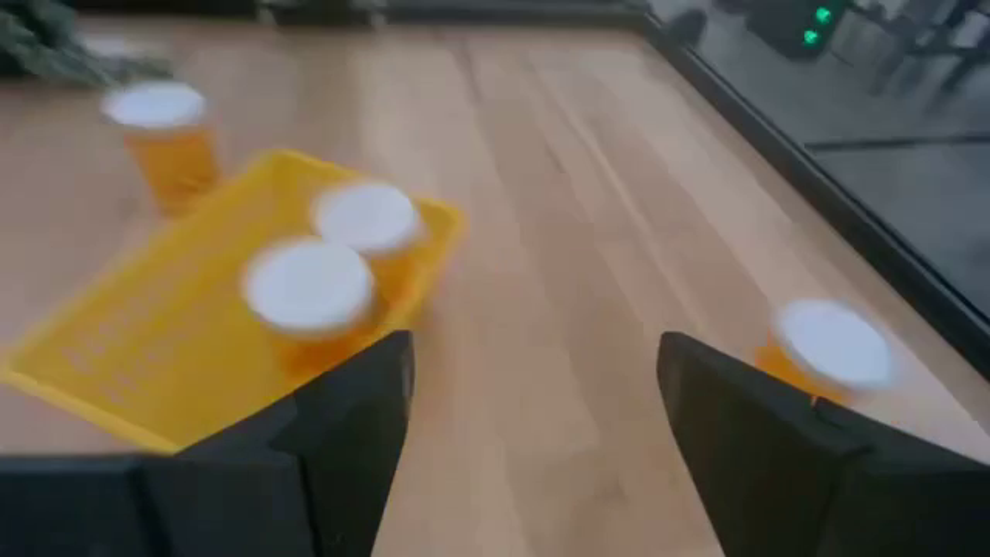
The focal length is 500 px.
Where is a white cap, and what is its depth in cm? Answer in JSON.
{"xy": [307, 280], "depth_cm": 19.1}
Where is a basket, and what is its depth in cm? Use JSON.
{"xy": [152, 361], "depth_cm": 21.4}
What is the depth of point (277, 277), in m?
0.190
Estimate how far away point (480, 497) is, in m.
0.222
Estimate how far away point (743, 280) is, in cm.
33.2
